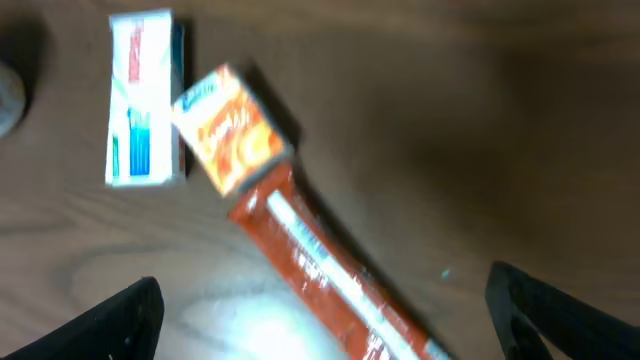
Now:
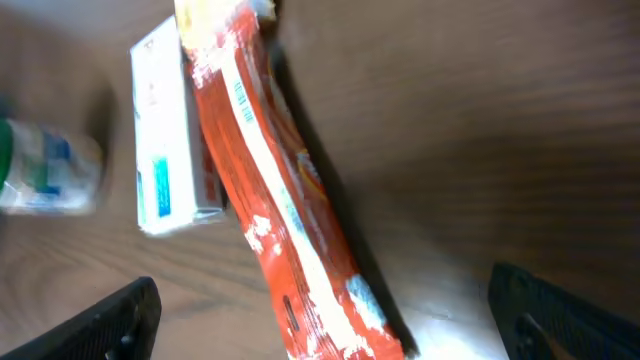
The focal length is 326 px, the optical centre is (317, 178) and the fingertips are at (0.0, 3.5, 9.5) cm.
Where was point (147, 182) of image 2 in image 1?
[123, 145]
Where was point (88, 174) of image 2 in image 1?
[10, 110]
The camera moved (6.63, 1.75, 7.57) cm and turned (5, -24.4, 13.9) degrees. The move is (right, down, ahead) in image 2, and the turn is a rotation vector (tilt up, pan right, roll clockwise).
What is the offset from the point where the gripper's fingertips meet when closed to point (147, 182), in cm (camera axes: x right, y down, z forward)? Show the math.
Same point in image 1: (123, 145)
Lens distortion: small
Corrected for the turn = (123, 145) rotated by (-5, 24.4, -13.9) degrees = (281, 202)
Disparity in x = 281 - 147 = 134 px
Pixels from centre = 281 - 317 = -36 px
Depth = (focal length × move right - pixels from centre × move ahead) / disparity = (326 × 6.63 - (-36) × 7.57) / 134 = (2161.38 - (-272.52)) / 134 = 2433.9 / 134 = 18.2 cm
Right of the camera = (x - centre x) × depth / focal length = (147 - 317) × 18.2 / 326 = -9.5 cm
Down from the camera = (y - centre y) × depth / focal length = (182 - 178) × 18.2 / 326 = 0.2 cm
From the fingertips = (right, down, depth) - fingertips = (-9.5, 0.2, 18.2) - (0.0, 3.5, 9.5) = (-9.5, -3.3, 8.7) cm
Between the fingers? no
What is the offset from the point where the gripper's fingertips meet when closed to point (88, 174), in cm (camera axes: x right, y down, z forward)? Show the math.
Same point in image 1: (10, 110)
Lens distortion: small
Corrected for the turn = (10, 110) rotated by (-5, 24.4, -13.9) degrees = (203, 195)
Disparity in x = 203 - 88 = 115 px
Pixels from centre = 203 - 317 = -114 px
Depth = (focal length × move right - pixels from centre × move ahead) / disparity = (326 × 6.63 - (-114) × 7.57) / 115 = (2161.38 - (-862.98)) / 115 = 3024.36 / 115 = 26.3 cm
Right of the camera ≈ -18.7 cm
Down from the camera ≈ -0.3 cm
From the fingertips = (right, down, depth) - fingertips = (-18.7, -0.3, 26.3) - (0.0, 3.5, 9.5) = (-18.7, -3.8, 16.8) cm
Between the fingers? no
